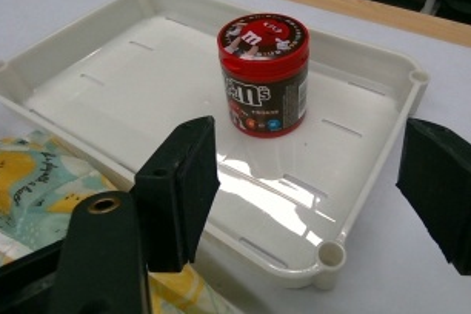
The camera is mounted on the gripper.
estimated width of the can @ (262, 40) = 5.8 cm
nearer the camera, the can @ (262, 40) or the cream plastic tray @ (117, 79) = The can
the can @ (262, 40) span = 9.0 cm
